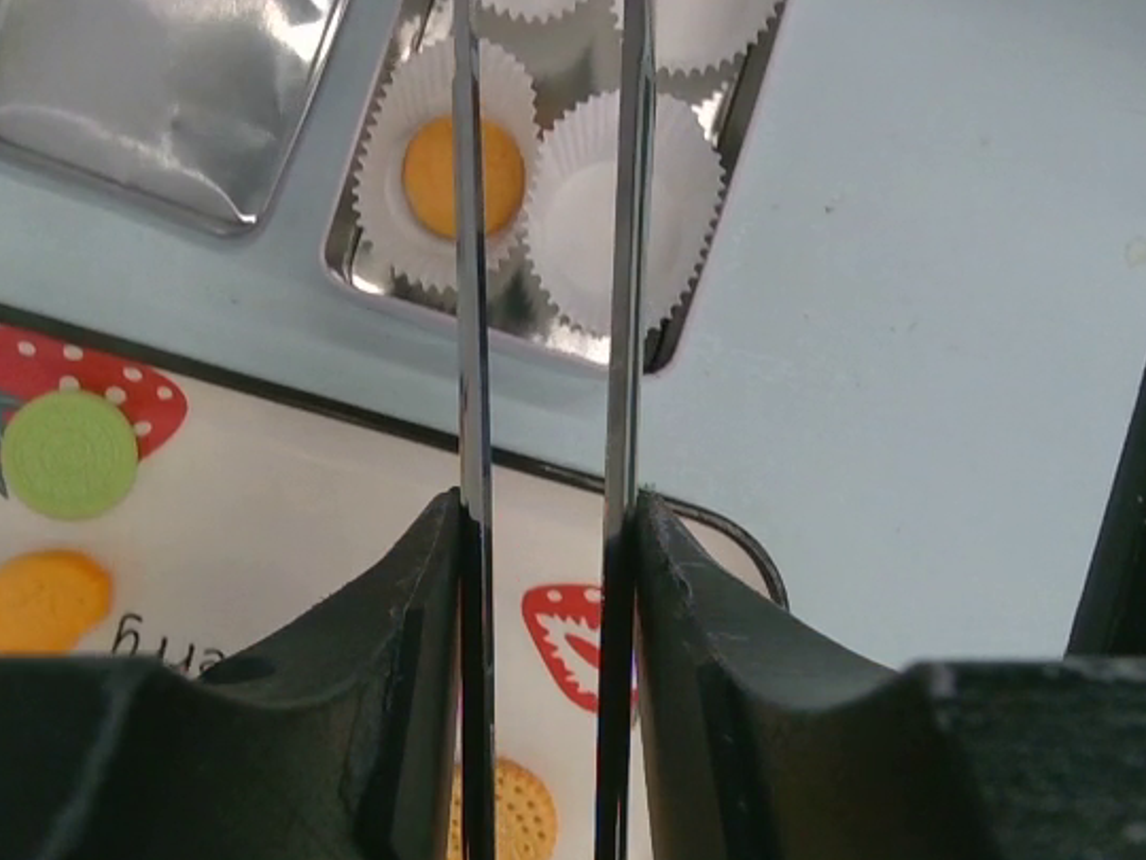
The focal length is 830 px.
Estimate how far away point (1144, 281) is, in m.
0.313
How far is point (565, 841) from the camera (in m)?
0.303
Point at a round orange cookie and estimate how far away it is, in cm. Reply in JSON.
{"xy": [527, 816], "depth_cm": 29.1}
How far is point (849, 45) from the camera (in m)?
0.304
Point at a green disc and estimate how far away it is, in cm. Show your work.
Location: (71, 453)
Edges: (3, 455), (136, 455)
Size in pixels = 136 - 3 = 133 px
True size: about 4.4 cm
Distance from the camera = focal length * true size / size in pixels = 830 * 4.4 / 133 = 27.5 cm
